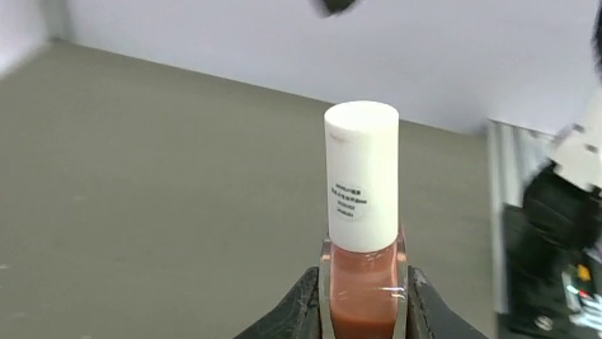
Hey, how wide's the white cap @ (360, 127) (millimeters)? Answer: Approx. 15 mm
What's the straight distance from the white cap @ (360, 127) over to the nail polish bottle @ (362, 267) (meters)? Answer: Approx. 0.032 m
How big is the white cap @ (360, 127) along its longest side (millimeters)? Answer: Approx. 33 mm
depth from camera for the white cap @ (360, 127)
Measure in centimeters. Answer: Approx. 9.8 cm
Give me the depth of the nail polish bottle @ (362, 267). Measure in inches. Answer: Approx. 4.4 in
